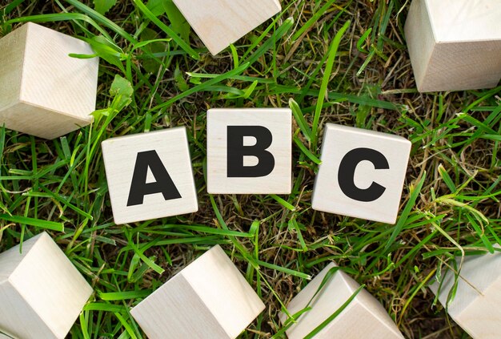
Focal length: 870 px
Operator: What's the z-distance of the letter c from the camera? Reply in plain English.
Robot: I'd say 40.0 centimeters.
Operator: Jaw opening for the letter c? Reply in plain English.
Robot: I'd estimate 2.3 centimeters.
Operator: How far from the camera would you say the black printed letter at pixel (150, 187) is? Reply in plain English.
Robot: Estimated at 40.2 centimeters.
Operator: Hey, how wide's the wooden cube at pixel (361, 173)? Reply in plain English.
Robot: I'd say 4.0 centimeters.
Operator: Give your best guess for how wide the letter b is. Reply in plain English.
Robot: Maybe 2.4 centimeters.
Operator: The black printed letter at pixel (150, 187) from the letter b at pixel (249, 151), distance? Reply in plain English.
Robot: About 4.9 centimeters.
